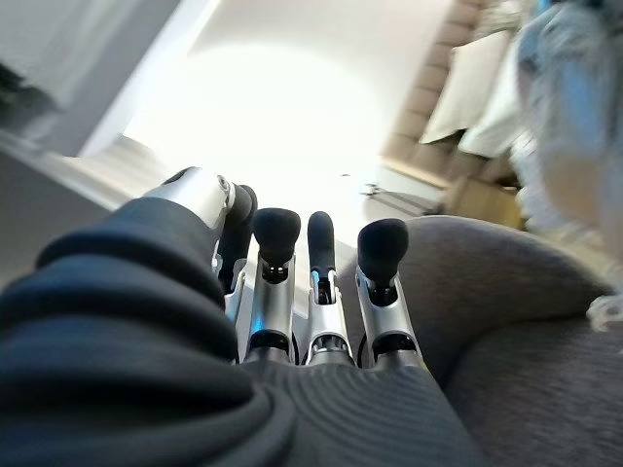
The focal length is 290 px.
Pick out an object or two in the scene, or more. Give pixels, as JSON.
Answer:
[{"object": "cushion", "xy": [468, 86]}]

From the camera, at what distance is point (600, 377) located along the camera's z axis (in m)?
0.310

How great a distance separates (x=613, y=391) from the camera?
287mm

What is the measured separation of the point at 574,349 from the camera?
1.178 feet

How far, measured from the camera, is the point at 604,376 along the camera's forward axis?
0.305 meters
